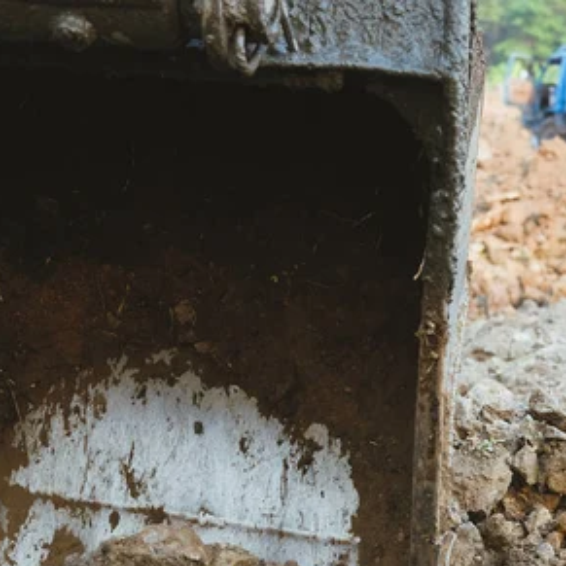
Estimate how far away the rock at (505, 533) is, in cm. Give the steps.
Opposite edges: (481, 531), (524, 531)
True size ≈ 10.5 cm
Size in pixels = 524 - 481 = 43 px
Focal length ≈ 1170 px
Depth = focal length × true size / size in pixels = 1170 × 10.5 / 43 = 285.7 cm
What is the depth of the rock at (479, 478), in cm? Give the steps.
Opposite edges: (482, 442), (482, 514)
True size ≈ 18.1 cm
Size in pixels = 514 - 442 = 72 px
Depth = focal length × true size / size in pixels = 1170 × 18.1 / 72 = 294.1 cm
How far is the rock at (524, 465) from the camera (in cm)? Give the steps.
Opposite edges: (527, 444), (528, 485)
True size ≈ 10.5 cm
Size in pixels = √((528 - 527)² + (485 - 444)²) = 41 px
Depth = focal length × true size / size in pixels = 1170 × 10.5 / 41 = 299.6 cm
